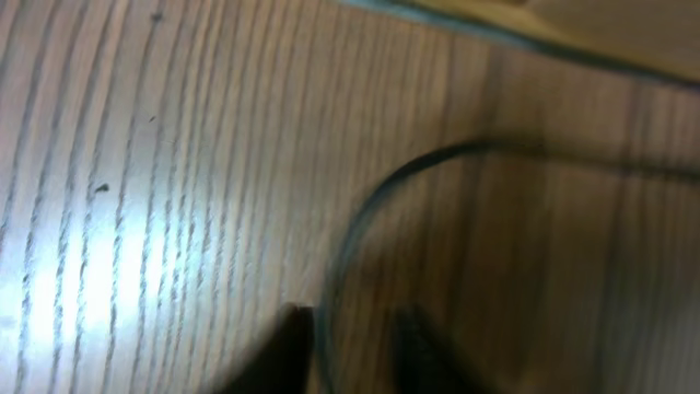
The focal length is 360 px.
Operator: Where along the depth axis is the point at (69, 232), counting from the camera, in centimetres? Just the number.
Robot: 12.1
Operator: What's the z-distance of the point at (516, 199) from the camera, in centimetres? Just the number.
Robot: 14.5
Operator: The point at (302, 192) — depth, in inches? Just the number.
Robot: 5.2
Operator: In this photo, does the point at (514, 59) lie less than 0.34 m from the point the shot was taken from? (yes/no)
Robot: Yes
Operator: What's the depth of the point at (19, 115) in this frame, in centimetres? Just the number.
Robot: 11.9
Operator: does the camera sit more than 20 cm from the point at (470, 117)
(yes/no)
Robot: No
